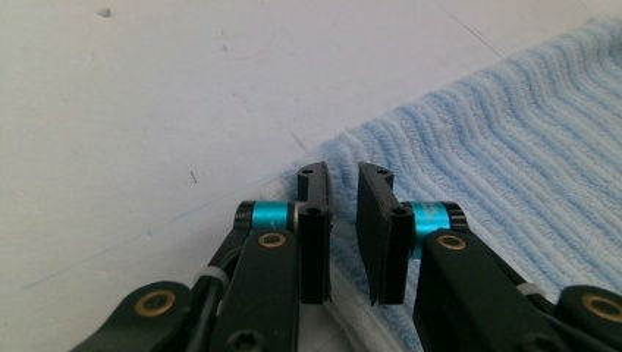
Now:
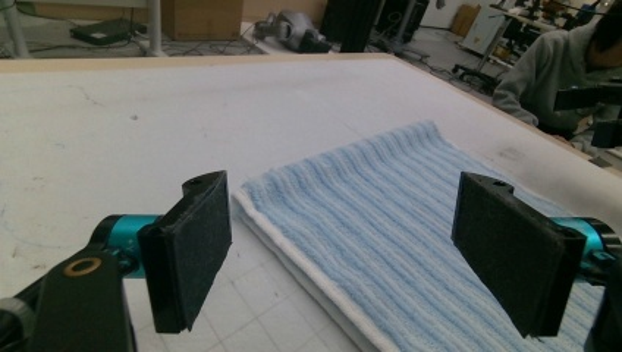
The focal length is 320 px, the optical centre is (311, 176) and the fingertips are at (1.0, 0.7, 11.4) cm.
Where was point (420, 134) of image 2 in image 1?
[602, 46]
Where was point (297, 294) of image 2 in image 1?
out of view
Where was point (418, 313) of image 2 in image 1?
out of view
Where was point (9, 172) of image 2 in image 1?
out of view
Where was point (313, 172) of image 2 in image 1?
[417, 141]
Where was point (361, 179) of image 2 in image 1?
[503, 148]
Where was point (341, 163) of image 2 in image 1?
[468, 118]
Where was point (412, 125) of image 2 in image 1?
[589, 28]
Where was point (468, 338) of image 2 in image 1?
out of view
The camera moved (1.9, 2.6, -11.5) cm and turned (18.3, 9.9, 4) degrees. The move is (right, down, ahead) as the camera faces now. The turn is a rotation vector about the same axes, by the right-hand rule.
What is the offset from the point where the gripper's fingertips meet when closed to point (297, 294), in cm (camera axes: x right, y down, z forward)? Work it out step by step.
In image 1: out of view, so can't triangulate
Estimated depth ≈ 17.2 cm
Right of the camera = (x − centre x) × depth ÷ focal length = (297 − 311) × 17.2 ÷ 320 = -0.8 cm
Down from the camera = (y − centre y) × depth ÷ focal length = (294 − 176) × 17.2 ÷ 320 = 6.3 cm
From the fingertips = (right, down, depth) − fingertips = (-0.8, 6.3, 17.2) − (1.0, 0.7, 11.4) = (-1.8, 5.6, 5.8) cm
Between the fingers? no
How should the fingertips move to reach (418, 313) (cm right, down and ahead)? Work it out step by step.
In image 1: out of view, so can't triangulate
Estimated depth ≈ 18.1 cm
Right of the camera = (x − centre x) × depth ÷ focal length = (418 − 311) × 18.1 ÷ 320 = 6.1 cm
Down from the camera = (y − centre y) × depth ÷ focal length = (313 − 176) × 18.1 ÷ 320 = 7.7 cm
From the fingertips = (right, down, depth) − fingertips = (6.1, 7.7, 18.1) − (1.0, 0.7, 11.4) = (5.1, 7.0, 6.7) cm
Between the fingers? no
